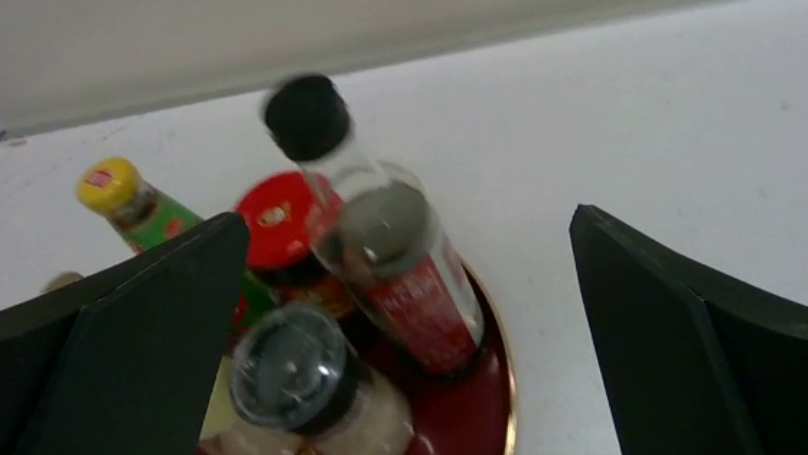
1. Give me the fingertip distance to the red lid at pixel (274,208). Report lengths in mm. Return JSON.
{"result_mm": 213}
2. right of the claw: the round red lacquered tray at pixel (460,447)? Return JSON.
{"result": true}
